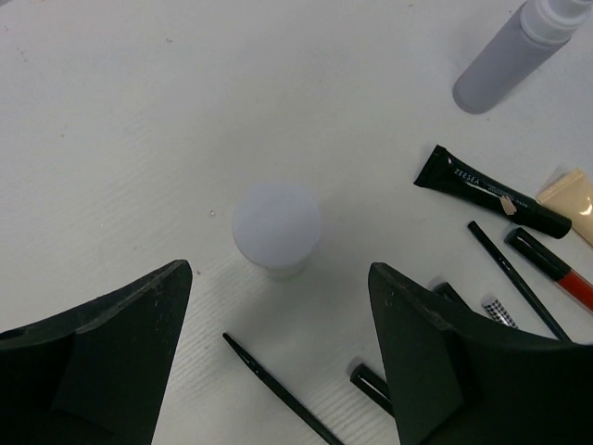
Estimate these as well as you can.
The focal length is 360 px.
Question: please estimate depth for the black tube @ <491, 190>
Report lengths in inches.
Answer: 8.8

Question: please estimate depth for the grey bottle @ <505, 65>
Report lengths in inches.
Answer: 8.0

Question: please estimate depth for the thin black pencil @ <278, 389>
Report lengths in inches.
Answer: 8.5

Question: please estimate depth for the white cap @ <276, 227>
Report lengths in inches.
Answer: 4.7

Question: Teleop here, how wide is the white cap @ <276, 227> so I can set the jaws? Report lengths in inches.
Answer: 1.1

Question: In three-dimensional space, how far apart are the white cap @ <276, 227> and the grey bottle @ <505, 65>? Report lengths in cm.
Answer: 17.7

